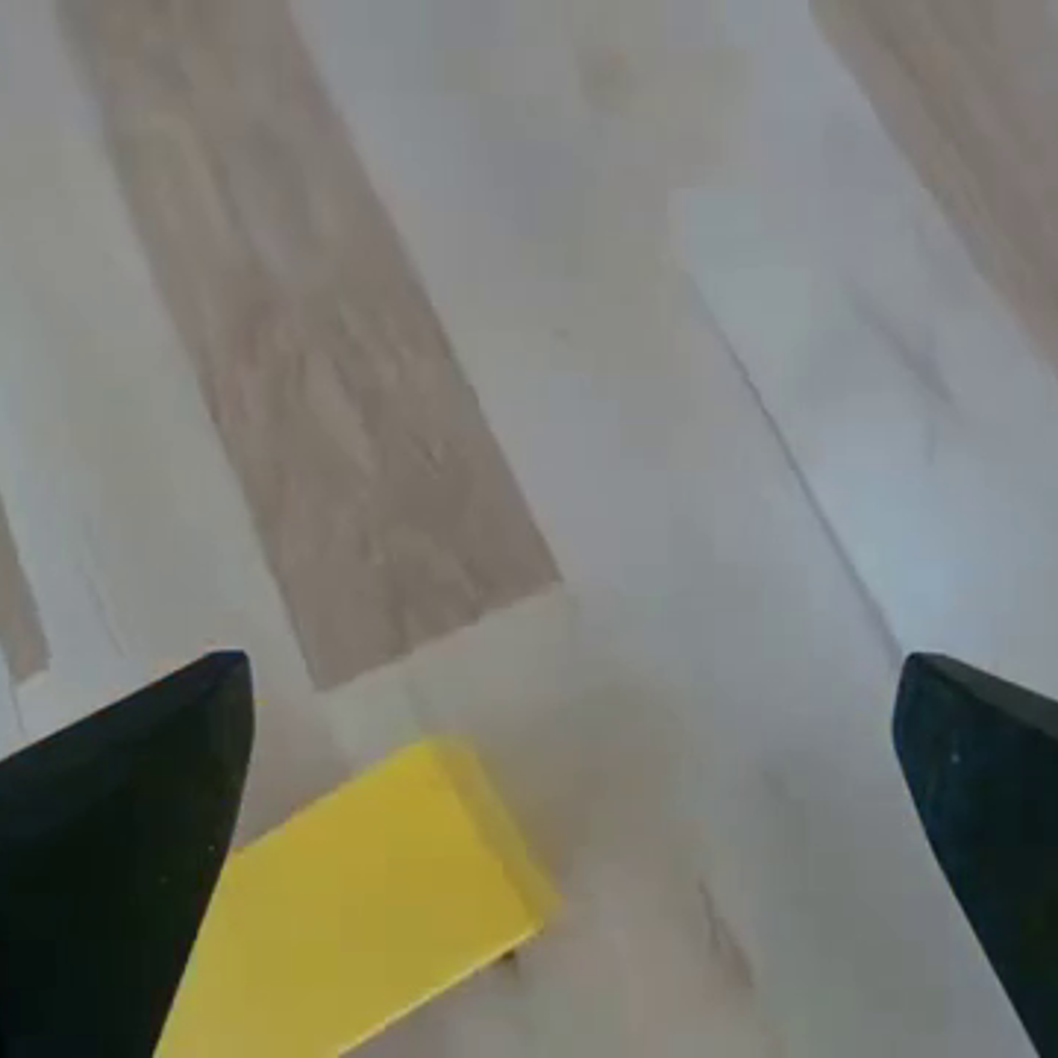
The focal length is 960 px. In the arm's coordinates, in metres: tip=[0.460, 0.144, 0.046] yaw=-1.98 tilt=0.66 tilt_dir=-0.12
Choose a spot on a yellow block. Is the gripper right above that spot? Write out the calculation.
Yellow block: pixel (362, 900)
Going straight down, the gripper lands at: (617, 723)
Error right in the picture ≈ -0.038 m
Error up in the picture ≈ -0.026 m
Picture right, in the arm's axes = (cos(yaw), sin(yaw)) = (cos(-1.98), sin(-1.98)) = (-0.398, -0.917)
Picture up, in the arm's axes = (-sin(yaw), cos(yaw)) = (0.917, -0.398)
Move = error right × picture right + error up × picture up = -0.038 × (-0.398, -0.917) + (-0.026) × (0.917, -0.398) = (-0.009, 0.045) m
New position = tip + move = (0.460, 0.144) + (-0.009, 0.045) = (0.451, 0.189) m
Length of the move = √((-0.009)² + 0.045²) = 0.046 m
Lined up (within 0.02 m)? 0.046 ≥ 0.02, so no
